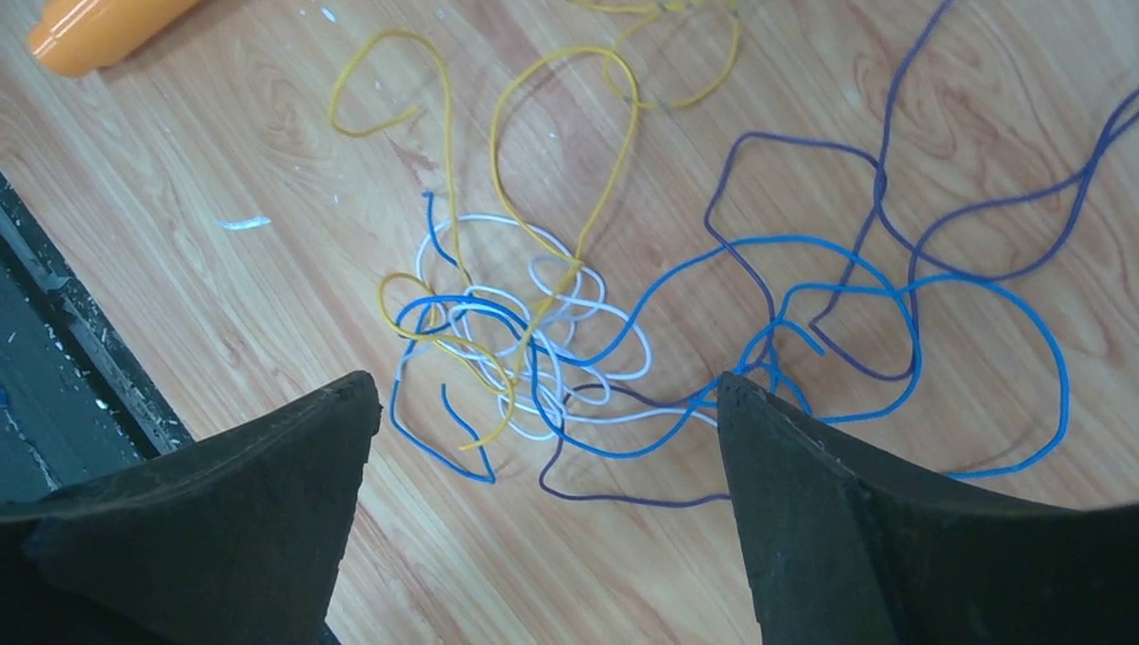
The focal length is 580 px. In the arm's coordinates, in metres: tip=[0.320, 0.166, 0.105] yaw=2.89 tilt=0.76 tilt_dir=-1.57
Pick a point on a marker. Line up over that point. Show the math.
Marker: pixel (100, 28)
Spot straight below the gripper: (605, 328)
Error right in the picture ≈ -0.222 m
Error up in the picture ≈ 0.132 m
Picture right, in the arm's axes = (cos(yaw), sin(yaw)) = (cos(2.89), sin(2.89)) = (-0.969, 0.249)
Picture up, in the arm's axes = (-sin(yaw), cos(yaw)) = (-0.249, -0.969)
Move = error right × picture right + error up × picture up = -0.222 × (-0.969, 0.249) + 0.132 × (-0.249, -0.969) = (0.182, -0.183) m
Goal = tip + move = (0.320, 0.166) + (0.182, -0.183) = (0.502, -0.017) m
Length of the move = √(0.182² + (-0.183)²) = 0.258 m
Lined up before moving (within 0.02 m)? 0.258 ≥ 0.02, so no
